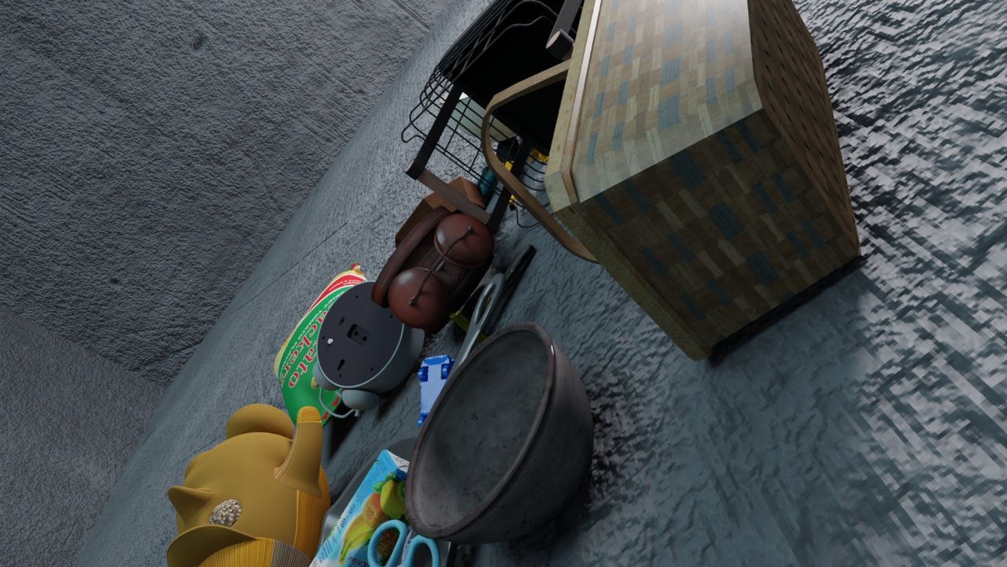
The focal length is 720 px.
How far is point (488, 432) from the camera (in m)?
0.423
